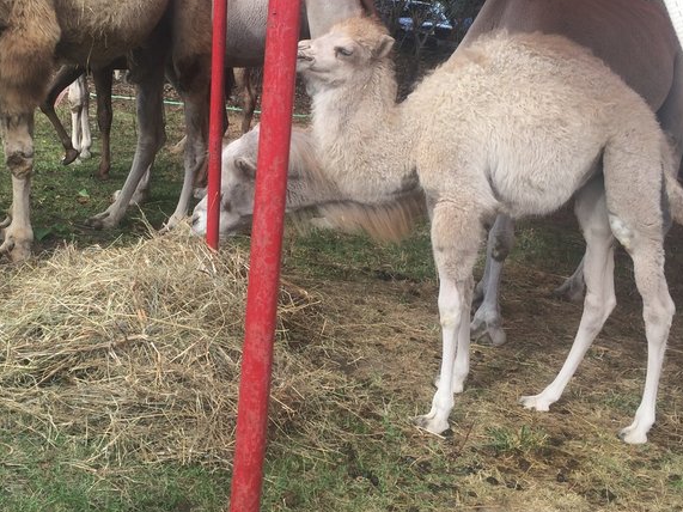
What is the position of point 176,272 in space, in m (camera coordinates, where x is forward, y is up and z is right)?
(3.97, -0.07, -0.69)

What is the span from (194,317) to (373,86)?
1.18m

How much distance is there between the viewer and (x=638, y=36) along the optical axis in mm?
5413

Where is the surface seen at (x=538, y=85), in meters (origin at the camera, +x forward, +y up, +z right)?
(3.62, 0.65, 0.74)

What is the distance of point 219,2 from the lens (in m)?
4.03

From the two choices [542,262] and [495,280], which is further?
[542,262]

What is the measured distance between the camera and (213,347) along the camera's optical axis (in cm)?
367

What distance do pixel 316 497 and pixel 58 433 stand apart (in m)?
0.90

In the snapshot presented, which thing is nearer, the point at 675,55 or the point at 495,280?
the point at 495,280

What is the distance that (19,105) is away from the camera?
15.2ft

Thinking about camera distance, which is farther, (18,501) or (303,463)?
(303,463)

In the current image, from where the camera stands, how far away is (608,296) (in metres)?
3.97

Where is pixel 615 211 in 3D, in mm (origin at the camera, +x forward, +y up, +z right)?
(3691, 174, 1031)

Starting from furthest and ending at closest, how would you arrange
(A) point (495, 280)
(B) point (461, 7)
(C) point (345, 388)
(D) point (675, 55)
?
(B) point (461, 7) → (D) point (675, 55) → (A) point (495, 280) → (C) point (345, 388)

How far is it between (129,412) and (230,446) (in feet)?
1.31

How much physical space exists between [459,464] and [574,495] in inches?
15.2

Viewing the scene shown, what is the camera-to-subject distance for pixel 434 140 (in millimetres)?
3619

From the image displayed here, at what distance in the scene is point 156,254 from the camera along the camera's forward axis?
13.6ft

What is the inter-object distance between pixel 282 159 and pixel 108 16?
3.34 metres

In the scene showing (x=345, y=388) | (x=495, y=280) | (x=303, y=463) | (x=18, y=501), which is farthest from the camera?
(x=495, y=280)

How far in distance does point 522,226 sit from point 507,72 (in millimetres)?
3539

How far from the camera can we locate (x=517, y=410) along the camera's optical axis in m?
3.94

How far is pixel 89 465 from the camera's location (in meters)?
3.03
